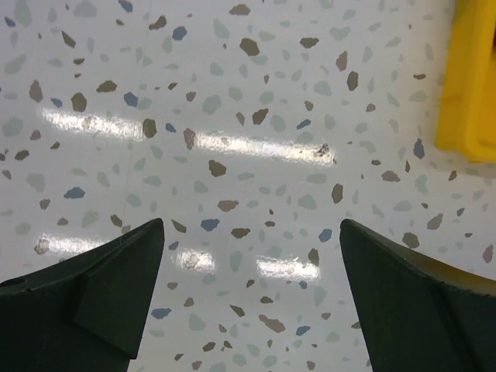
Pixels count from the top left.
Tell me whether the jaws would still fall short of the yellow tray at pixel (467, 115) once pushed 0.3 m along their axis.
=> no
The yellow tray at pixel (467, 115) right of the gripper?
=> yes
